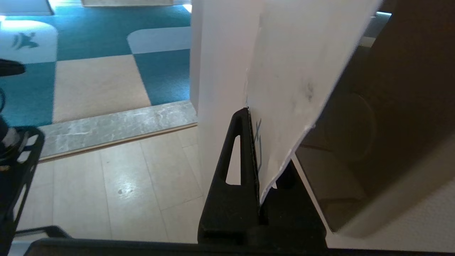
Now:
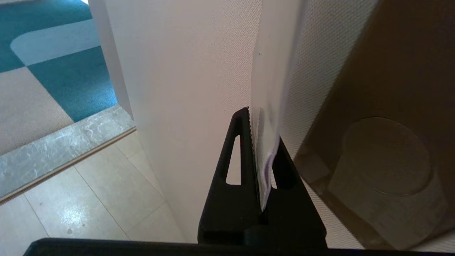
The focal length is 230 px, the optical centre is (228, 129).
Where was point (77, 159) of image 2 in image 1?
[144, 135]
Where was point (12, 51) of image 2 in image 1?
[127, 41]
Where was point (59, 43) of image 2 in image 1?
[161, 41]
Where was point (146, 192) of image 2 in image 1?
[188, 182]
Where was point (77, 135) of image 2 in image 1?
[150, 116]
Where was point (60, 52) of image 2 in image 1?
[159, 48]
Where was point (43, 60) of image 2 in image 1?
[145, 52]
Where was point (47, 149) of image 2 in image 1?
[125, 121]
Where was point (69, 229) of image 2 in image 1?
[120, 190]
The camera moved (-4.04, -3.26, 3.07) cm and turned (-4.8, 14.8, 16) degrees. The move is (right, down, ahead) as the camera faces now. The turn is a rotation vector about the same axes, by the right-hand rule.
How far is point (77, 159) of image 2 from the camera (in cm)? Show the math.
Same point in image 1: (144, 135)
Lens distortion: small
Corrected for the turn = (144, 135) rotated by (4.8, -14.8, -16) degrees = (72, 151)
Disparity in y = 151 - 159 = -8 px, too small to triangulate
Estimated depth ≈ 108.2 cm
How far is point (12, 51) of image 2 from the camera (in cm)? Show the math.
Same point in image 1: (127, 41)
Lens distortion: small
Corrected for the turn = (127, 41) rotated by (4.8, -14.8, -16) degrees = (10, 47)
Disparity in y = 47 - 51 = -4 px, too small to triangulate
Estimated depth ≈ 159.5 cm
